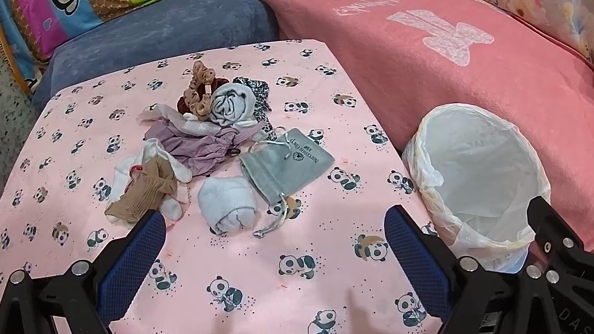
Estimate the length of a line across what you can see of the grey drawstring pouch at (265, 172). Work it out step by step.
Real size ≈ 7.3 cm
Endpoints: (243, 153), (291, 194)
Size in pixels = √((291 − 243)² + (194 − 153)²) = 63 px
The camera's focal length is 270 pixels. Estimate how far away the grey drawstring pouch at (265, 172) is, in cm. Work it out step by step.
Depth = focal length × real size ÷ size in pixels = 270 × 7.3 ÷ 63 = 31.3 cm
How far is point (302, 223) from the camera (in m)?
0.261
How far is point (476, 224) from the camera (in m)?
0.385
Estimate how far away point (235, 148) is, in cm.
31.4
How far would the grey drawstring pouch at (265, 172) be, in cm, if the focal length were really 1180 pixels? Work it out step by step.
Depth = focal length × real size ÷ size in pixels = 1180 × 7.3 ÷ 63 = 136.7 cm
